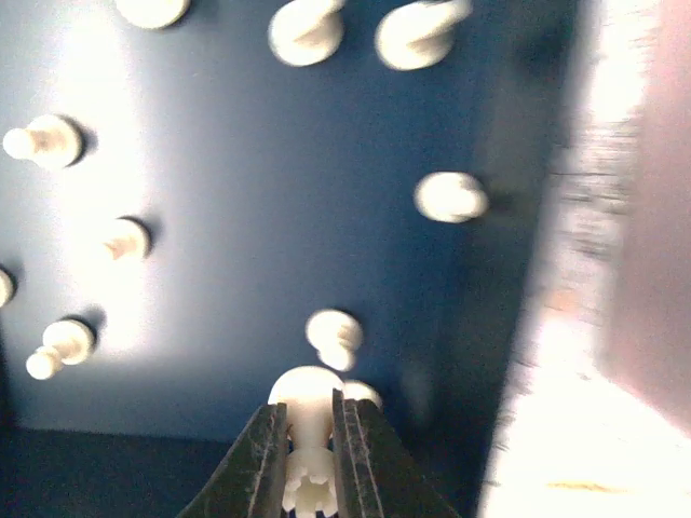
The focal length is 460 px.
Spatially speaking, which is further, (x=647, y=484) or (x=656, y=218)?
(x=647, y=484)

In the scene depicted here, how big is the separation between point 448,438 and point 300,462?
103mm

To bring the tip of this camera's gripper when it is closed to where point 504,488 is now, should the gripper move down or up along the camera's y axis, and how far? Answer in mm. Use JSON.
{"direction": "down", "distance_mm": 58}

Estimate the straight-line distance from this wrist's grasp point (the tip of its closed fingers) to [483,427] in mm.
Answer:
63

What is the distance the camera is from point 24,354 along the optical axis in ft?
0.516

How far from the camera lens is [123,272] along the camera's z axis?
153mm

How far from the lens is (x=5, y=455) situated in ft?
0.494

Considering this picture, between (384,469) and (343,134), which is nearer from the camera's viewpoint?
(384,469)

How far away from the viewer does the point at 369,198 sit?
154 millimetres

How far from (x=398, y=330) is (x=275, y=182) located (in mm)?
67

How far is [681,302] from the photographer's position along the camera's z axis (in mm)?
174

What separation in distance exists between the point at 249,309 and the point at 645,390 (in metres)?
0.153

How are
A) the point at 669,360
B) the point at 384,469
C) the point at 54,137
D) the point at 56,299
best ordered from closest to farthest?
the point at 384,469, the point at 54,137, the point at 56,299, the point at 669,360

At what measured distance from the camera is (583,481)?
19.3 centimetres

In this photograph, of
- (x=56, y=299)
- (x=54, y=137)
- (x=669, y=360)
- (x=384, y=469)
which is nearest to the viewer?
(x=384, y=469)

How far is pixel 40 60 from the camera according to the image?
13.4cm

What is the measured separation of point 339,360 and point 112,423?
0.094 meters

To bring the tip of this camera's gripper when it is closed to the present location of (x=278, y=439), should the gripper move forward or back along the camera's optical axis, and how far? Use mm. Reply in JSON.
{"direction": "back", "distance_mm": 23}

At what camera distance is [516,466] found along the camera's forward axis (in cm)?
18.9

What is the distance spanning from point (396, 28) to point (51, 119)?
0.107 meters

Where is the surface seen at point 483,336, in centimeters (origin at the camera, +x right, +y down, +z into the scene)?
(4.2, 2.4, 14.7)

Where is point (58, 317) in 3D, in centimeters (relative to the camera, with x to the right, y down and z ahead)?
(-10.1, 2.1, 15.5)

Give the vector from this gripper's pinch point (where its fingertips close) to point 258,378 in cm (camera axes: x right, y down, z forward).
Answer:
(-2.6, 0.9, 7.2)

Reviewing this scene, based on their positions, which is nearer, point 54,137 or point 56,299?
point 54,137

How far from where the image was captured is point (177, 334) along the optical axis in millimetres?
160

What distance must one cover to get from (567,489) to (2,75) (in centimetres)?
25.3

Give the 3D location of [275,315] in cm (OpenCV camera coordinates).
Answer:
(-2.5, 2.0, 16.2)
